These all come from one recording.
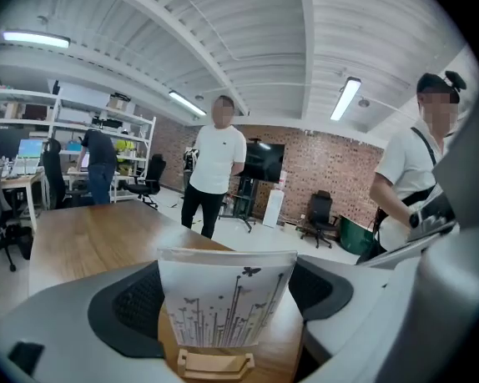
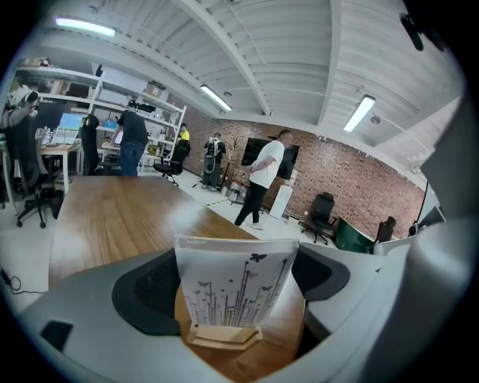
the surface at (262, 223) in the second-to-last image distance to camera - 3.02 meters
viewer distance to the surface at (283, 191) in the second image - 2.72 meters
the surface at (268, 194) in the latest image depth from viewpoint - 3.26 meters
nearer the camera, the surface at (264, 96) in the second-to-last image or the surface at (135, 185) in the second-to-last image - the surface at (135, 185) in the second-to-last image
